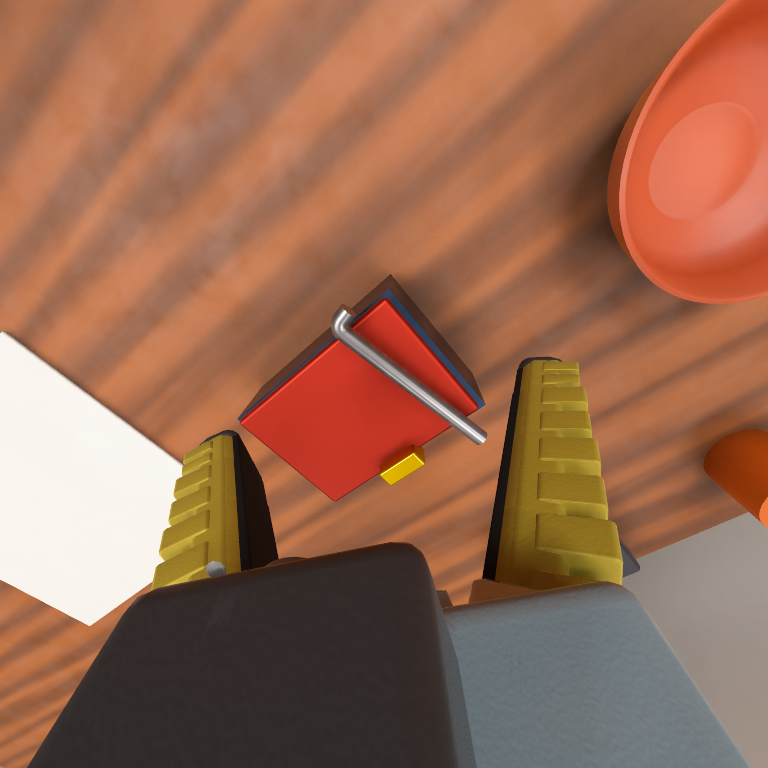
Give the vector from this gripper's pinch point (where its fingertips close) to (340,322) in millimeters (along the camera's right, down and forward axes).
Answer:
(-22, -49, 48)

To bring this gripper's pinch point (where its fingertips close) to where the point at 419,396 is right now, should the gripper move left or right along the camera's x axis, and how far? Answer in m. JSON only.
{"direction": "right", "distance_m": 0.022}

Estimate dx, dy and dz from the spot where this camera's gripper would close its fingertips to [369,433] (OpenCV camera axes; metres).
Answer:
(-0.009, 0.017, 0.103)

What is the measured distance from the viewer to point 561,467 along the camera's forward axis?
3.16 inches

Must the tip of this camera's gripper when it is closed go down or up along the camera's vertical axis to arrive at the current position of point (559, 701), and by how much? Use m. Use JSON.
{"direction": "down", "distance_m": 0.016}

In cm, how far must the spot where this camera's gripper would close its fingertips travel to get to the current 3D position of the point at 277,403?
11.7

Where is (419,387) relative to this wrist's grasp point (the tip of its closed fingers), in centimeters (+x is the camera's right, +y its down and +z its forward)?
(2.2, -1.5, 6.5)

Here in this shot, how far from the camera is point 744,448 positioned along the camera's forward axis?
284 millimetres

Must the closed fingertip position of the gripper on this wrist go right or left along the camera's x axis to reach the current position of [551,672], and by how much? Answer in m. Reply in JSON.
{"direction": "right", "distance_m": 0.020}

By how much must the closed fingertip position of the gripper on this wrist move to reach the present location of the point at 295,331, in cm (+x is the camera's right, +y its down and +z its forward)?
(-6.6, -5.7, 13.3)

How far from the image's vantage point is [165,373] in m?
0.296

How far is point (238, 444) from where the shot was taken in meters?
0.132

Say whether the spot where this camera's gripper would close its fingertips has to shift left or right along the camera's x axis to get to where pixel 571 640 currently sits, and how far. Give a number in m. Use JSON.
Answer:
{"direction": "right", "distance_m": 0.023}

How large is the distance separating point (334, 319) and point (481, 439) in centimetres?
11.4

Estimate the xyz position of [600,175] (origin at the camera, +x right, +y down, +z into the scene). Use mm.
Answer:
(133, -128, 221)

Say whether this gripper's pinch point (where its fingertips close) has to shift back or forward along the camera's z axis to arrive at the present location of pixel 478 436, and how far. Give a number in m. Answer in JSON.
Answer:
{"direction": "forward", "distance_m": 0.077}

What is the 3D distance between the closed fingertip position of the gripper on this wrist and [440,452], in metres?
0.191

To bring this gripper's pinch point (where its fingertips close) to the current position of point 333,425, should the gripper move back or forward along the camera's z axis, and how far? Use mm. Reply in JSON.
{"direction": "forward", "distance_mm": 101}
